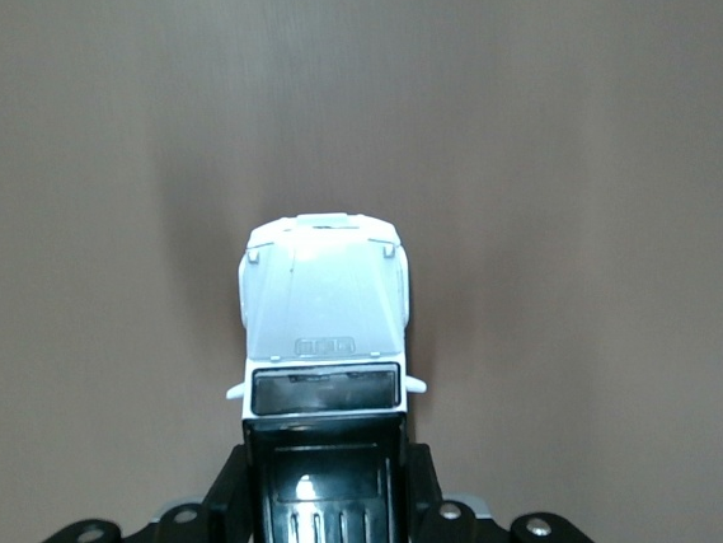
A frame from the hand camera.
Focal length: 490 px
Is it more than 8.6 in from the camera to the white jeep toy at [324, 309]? no
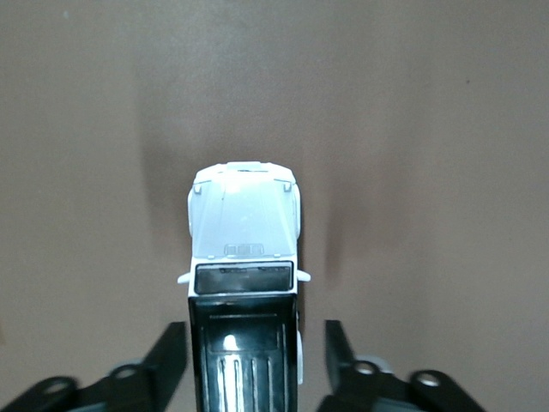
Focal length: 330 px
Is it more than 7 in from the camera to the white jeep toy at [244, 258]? no
